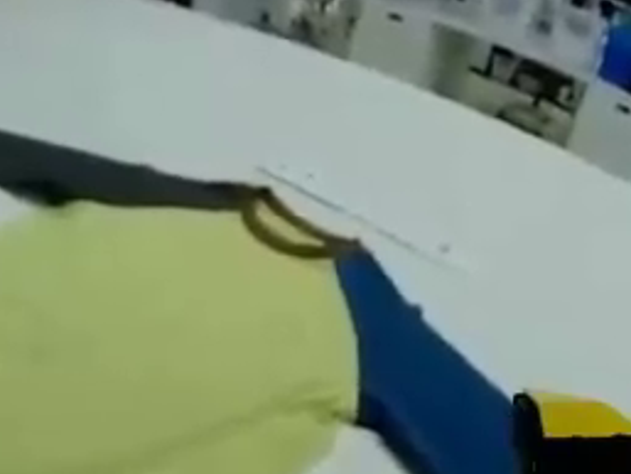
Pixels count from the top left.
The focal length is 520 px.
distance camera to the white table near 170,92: 81.3 cm.
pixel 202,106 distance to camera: 78.6 cm.
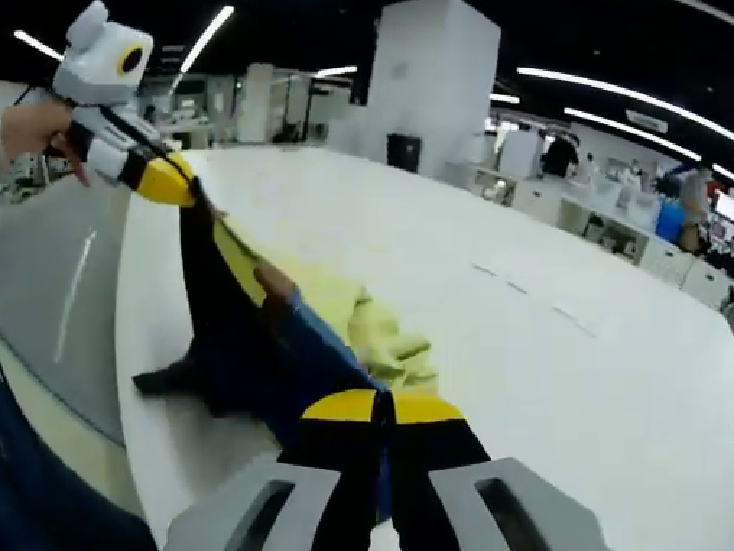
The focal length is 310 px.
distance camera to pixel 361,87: 341.3 cm.
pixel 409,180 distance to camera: 123.4 cm.
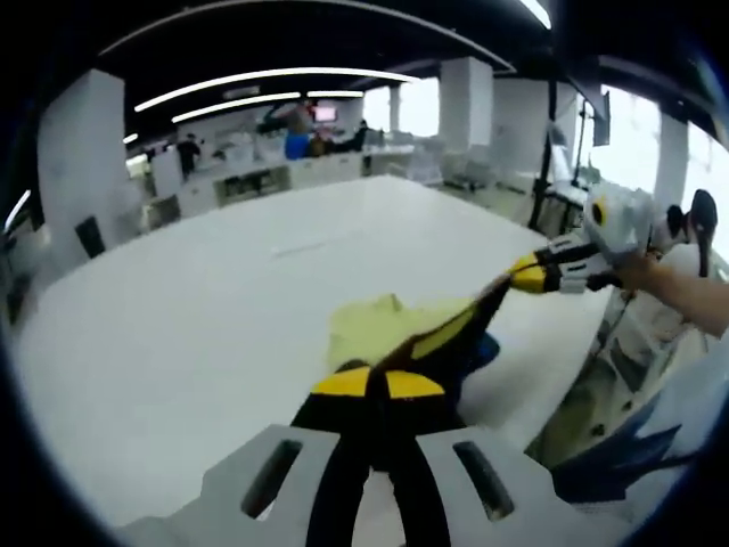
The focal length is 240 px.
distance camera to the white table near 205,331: 32.8 cm.
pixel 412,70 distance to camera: 422.1 cm.
